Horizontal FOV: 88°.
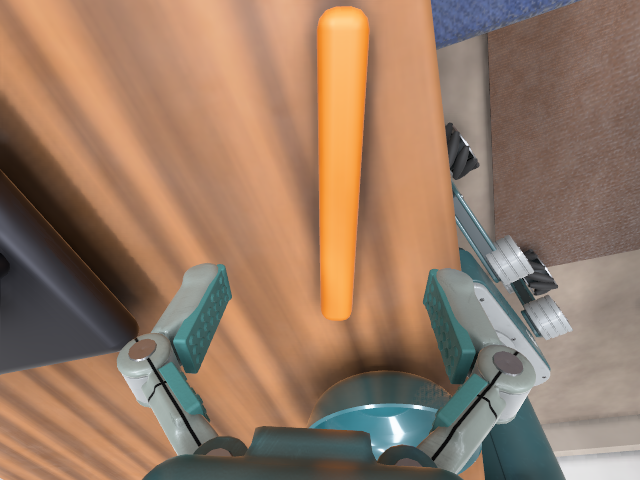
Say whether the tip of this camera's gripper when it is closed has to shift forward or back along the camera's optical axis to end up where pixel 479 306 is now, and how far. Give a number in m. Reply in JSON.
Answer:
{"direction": "back", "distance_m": 0.021}

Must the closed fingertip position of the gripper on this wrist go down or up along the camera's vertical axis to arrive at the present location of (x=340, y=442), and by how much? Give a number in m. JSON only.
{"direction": "down", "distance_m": 0.021}

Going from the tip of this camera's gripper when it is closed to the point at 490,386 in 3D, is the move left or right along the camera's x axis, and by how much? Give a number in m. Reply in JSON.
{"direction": "right", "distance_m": 0.037}

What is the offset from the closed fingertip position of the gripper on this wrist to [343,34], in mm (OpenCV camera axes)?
(7, -97, 12)

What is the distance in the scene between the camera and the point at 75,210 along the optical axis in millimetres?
206

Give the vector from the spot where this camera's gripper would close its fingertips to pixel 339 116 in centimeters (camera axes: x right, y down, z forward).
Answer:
(0.7, -7.1, 3.0)

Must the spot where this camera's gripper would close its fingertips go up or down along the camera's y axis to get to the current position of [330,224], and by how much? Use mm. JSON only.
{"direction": "up", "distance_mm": 23}

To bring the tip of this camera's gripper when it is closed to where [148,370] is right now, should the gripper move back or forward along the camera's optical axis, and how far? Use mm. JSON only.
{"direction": "back", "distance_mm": 38}

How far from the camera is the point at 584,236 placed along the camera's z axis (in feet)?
3.451

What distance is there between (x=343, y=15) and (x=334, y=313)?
16.5 centimetres

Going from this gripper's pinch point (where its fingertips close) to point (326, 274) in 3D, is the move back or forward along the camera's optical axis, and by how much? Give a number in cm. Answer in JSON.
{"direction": "forward", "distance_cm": 8.4}

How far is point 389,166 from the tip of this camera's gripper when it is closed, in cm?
9.0

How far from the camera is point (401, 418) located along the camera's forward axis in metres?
0.308

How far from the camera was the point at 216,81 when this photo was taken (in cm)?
16.0

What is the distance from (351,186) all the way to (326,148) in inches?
0.93

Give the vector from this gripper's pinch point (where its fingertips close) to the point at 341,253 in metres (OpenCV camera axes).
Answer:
(0.010, -0.007, 0.073)

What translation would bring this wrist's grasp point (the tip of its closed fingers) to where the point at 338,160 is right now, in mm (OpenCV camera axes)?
(7, -54, 42)

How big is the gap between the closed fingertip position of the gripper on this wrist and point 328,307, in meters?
0.104

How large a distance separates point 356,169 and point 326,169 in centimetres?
1.5

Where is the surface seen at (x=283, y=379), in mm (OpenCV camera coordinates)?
(-33, 126, 298)
